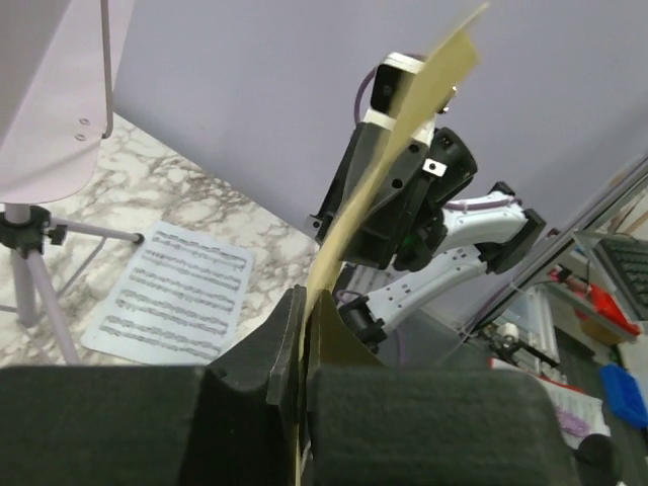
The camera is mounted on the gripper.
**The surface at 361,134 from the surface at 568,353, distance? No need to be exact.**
2904 millimeters

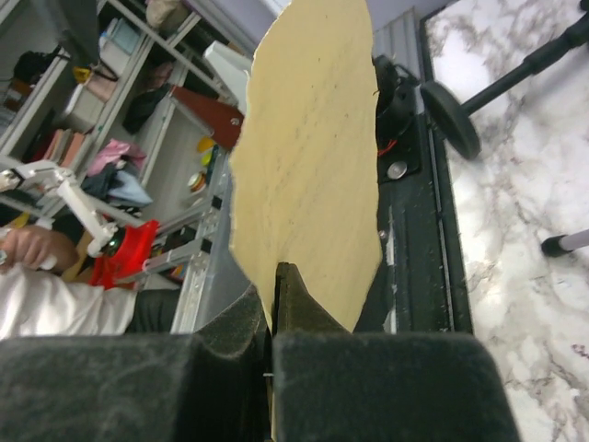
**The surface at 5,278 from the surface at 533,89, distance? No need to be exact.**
1130 millimeters

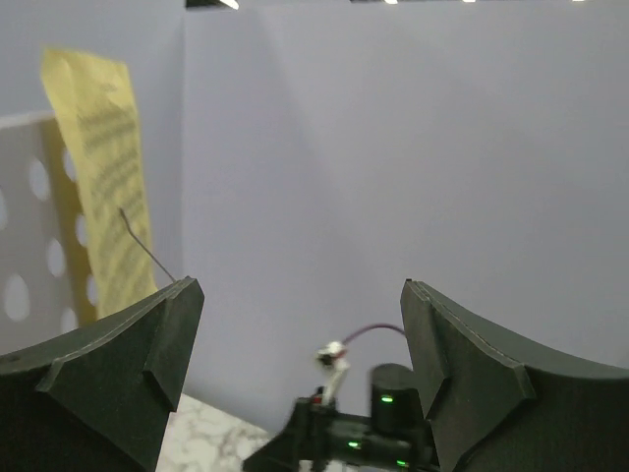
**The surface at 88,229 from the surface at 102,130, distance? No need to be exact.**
74 millimeters

